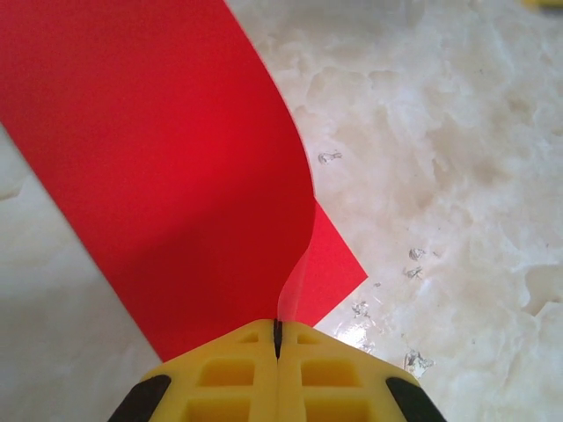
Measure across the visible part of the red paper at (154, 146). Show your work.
True span: about 11.5 cm
Opposite edges: (60, 207), (268, 75)
Span in pixels = sqrt((268 - 60)^2 + (207 - 75)^2) = 246 px
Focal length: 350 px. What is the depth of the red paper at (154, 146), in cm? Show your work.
Distance = focal length * true span / span in pixels = 350 * 11.5 / 246 = 16.4 cm
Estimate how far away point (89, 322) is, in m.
0.129
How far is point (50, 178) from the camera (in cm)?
13.5
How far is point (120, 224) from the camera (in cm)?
14.0
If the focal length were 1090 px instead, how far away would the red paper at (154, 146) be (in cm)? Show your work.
Distance = focal length * true span / span in pixels = 1090 * 11.5 / 246 = 51.0 cm
